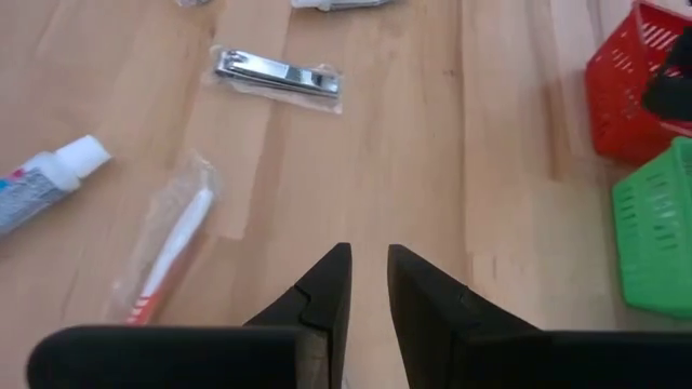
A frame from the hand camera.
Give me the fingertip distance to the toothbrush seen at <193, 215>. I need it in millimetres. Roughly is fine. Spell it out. one hundred nineteen millimetres
